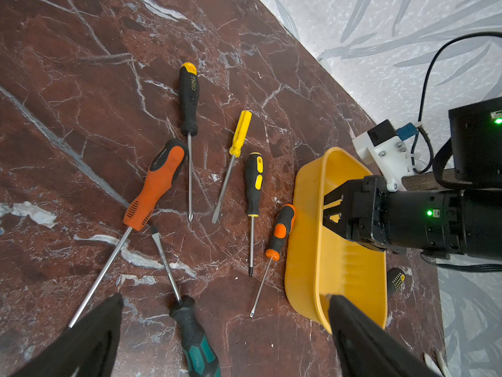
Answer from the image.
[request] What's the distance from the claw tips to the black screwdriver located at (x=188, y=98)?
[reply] approx. 227 mm
